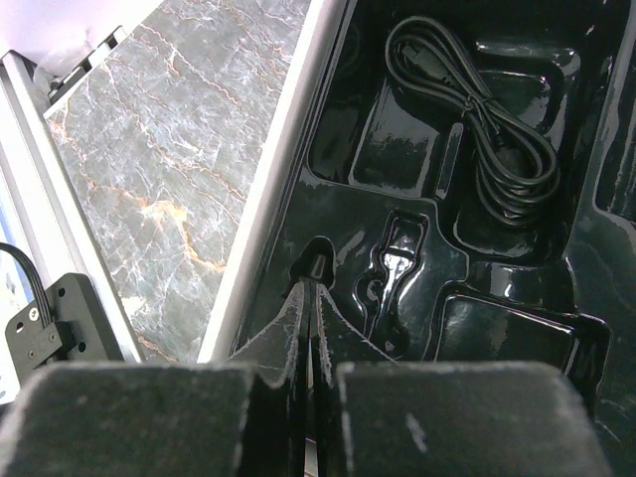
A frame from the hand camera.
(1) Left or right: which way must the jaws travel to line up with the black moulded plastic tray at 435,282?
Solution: Right
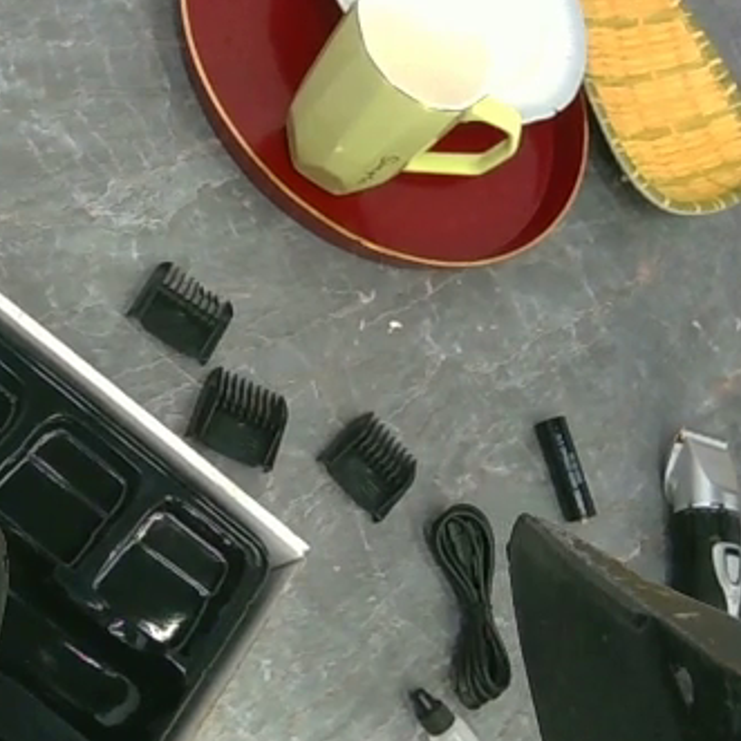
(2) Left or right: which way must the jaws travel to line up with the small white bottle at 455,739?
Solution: Right
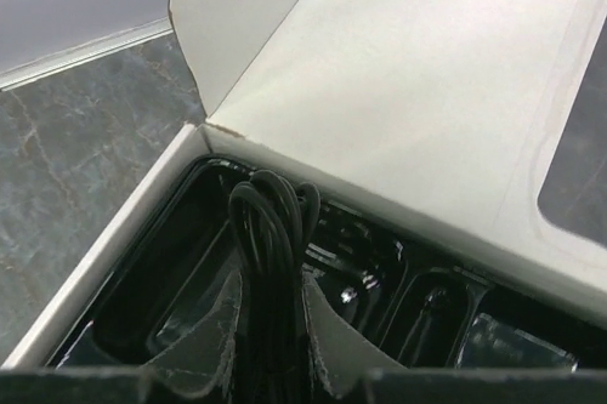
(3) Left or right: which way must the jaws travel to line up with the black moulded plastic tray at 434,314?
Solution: Right
